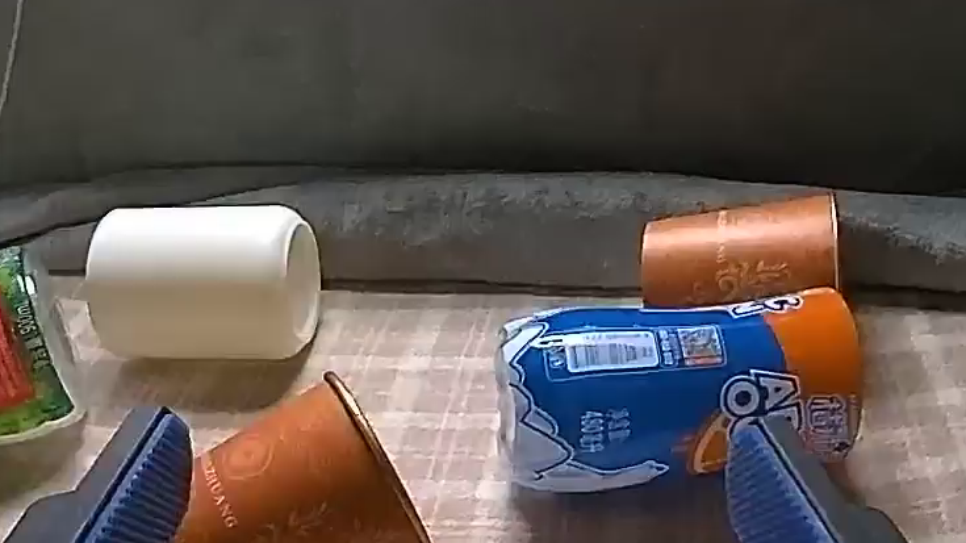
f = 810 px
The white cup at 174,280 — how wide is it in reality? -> I'd put it at 7.0 centimeters.
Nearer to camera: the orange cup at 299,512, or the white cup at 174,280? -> The orange cup, I think.
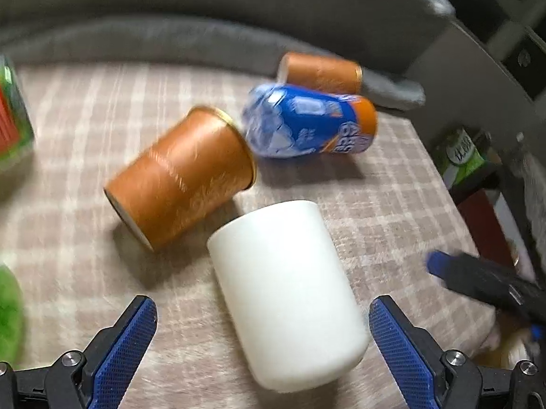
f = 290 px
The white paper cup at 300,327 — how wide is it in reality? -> I'd put it at 6.7 centimeters.
